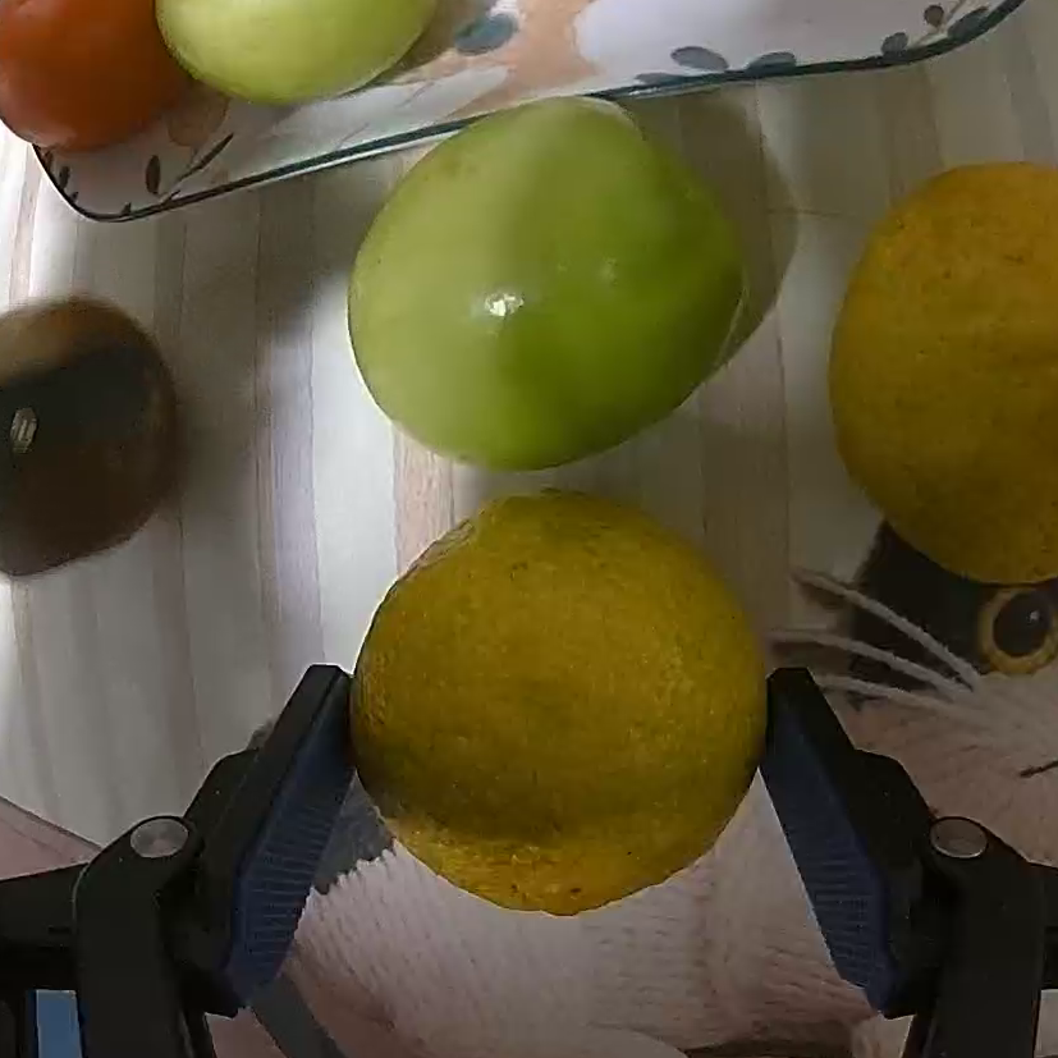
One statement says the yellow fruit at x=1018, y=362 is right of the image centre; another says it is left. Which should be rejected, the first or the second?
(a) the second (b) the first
(a) the second
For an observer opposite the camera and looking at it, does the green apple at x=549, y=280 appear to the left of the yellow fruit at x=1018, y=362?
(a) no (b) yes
(a) no
